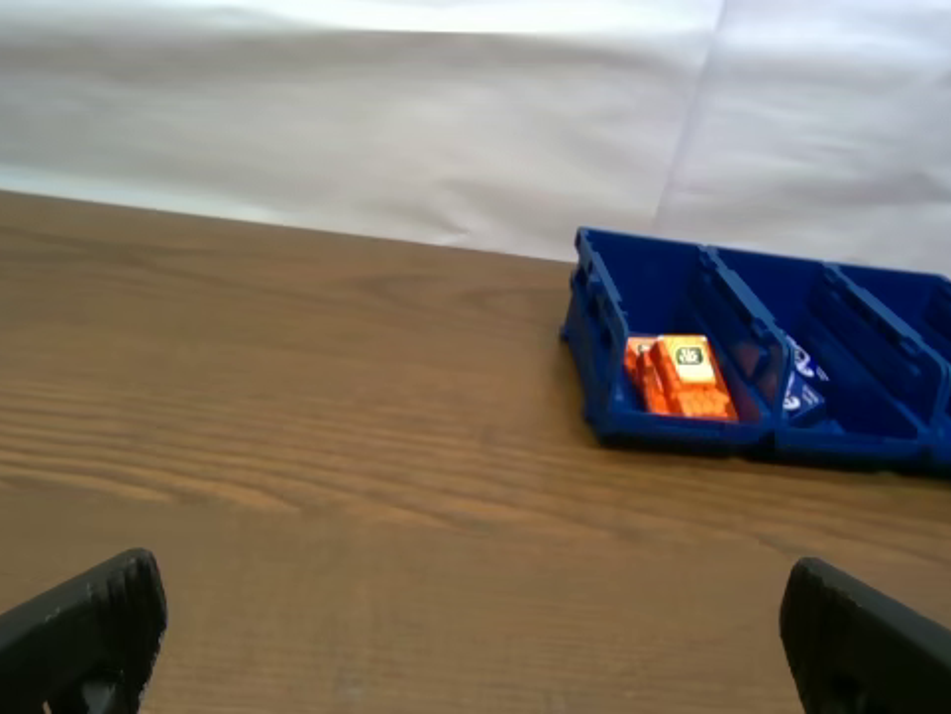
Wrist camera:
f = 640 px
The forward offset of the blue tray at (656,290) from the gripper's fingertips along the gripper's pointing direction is 40.4 cm.
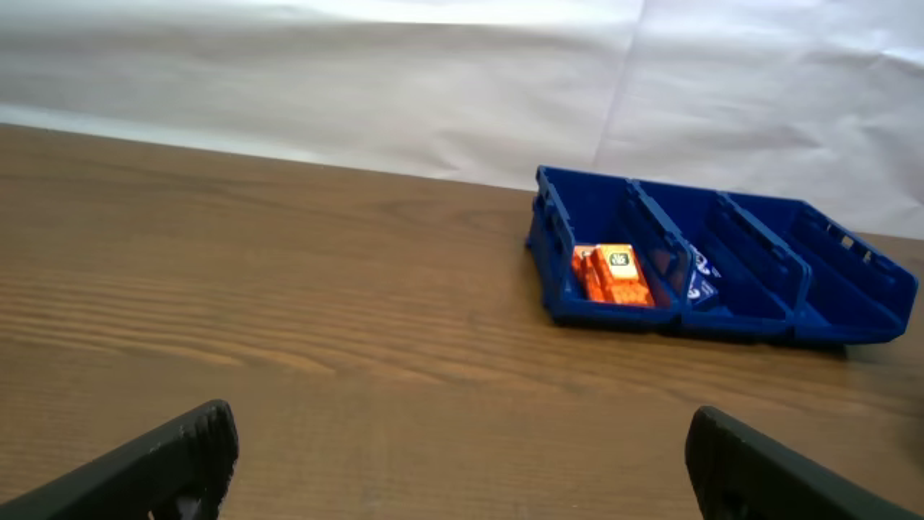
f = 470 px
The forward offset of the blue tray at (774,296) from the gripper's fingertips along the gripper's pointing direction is 28.3 cm.
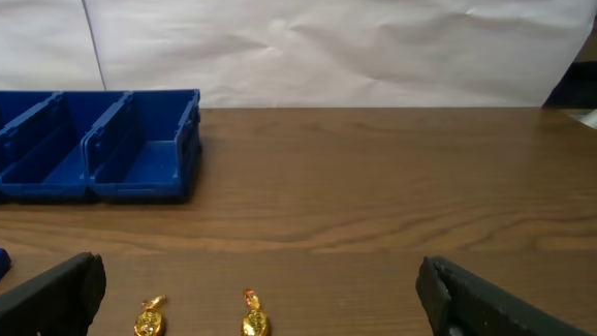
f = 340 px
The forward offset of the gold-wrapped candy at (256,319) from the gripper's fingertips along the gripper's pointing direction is 8.7 cm.
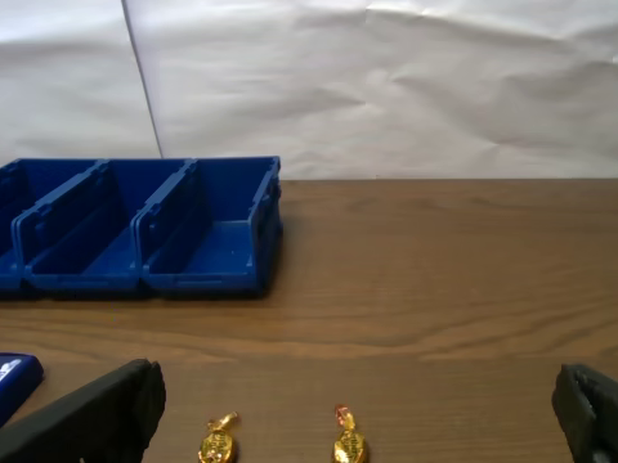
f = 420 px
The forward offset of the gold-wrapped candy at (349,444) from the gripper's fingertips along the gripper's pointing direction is 8.6 cm.
